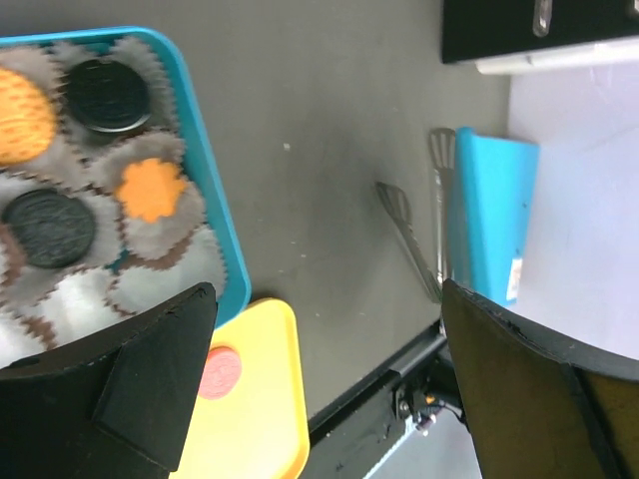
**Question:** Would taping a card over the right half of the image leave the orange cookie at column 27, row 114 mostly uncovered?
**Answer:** yes

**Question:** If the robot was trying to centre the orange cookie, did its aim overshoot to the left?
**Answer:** no

